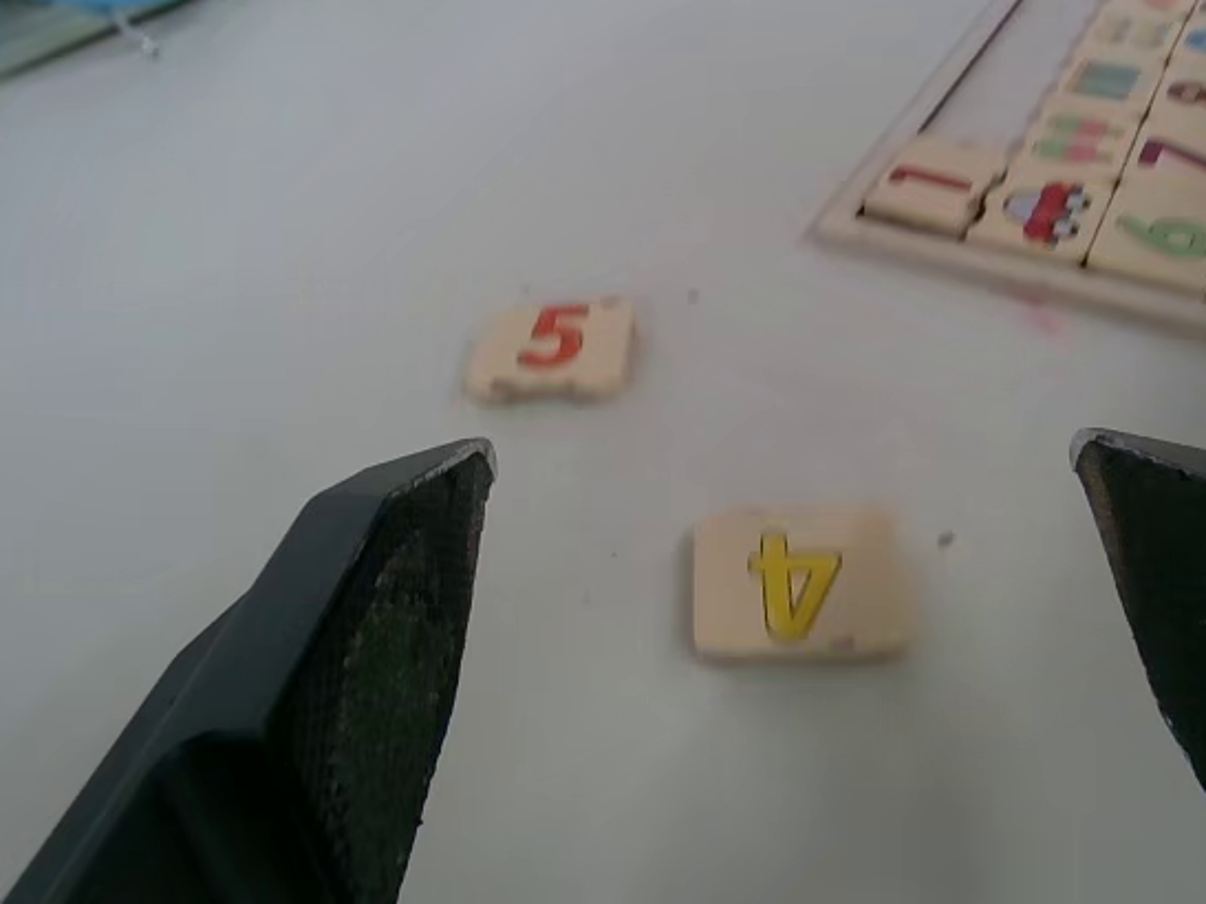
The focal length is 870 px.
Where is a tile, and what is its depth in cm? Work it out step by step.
Location: (790, 583)
Edges: (693, 583), (907, 583)
Apparent size = 907 - 693 = 214 px
Actual size ~ 3.5 cm
Depth = focal length * actual size / apparent size = 870 * 3.5 / 214 = 14.2 cm
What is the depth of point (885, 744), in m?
0.128
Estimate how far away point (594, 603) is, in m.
0.149
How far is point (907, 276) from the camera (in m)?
0.203
